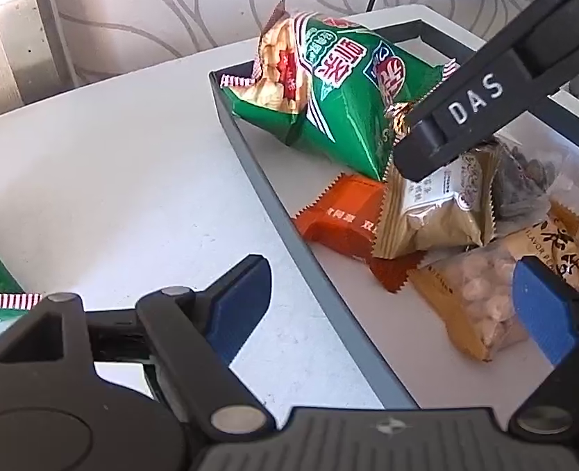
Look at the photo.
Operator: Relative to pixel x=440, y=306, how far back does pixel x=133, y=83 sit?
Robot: 0.218 m.
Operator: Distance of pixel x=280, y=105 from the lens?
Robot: 0.280 m.
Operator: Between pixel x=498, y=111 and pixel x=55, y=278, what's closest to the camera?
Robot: Pixel x=498, y=111.
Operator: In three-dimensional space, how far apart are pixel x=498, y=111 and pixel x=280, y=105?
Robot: 0.179 m.
